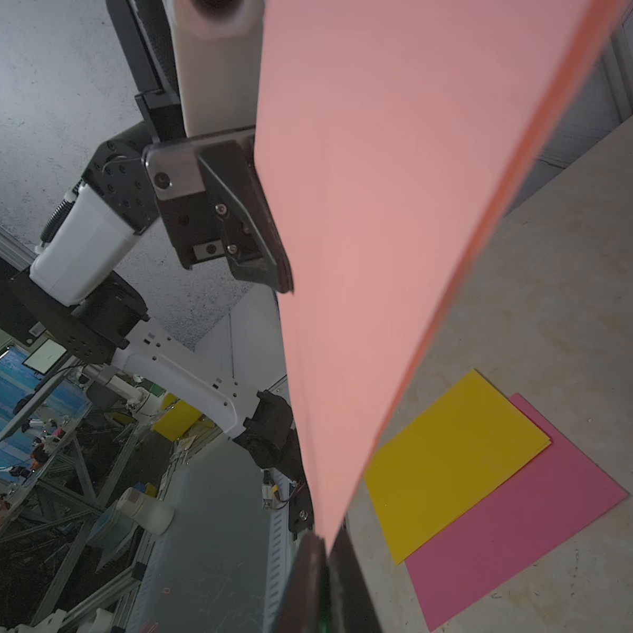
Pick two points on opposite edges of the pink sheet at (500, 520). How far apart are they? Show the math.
True size ≈ 20.8 cm
Edge pixels: (421, 607), (571, 443)
Size in the image = √((571 − 421)² + (607 − 443)²) = 222 px
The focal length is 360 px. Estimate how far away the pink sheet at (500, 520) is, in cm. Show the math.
Depth = focal length × true size / size in the image = 360 × 20.8 / 222 = 33.7 cm
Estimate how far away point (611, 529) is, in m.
0.286
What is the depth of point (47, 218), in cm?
66.9
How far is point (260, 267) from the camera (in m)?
0.176
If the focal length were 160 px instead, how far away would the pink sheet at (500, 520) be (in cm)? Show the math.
Depth = focal length × true size / size in the image = 160 × 20.8 / 222 = 15.0 cm
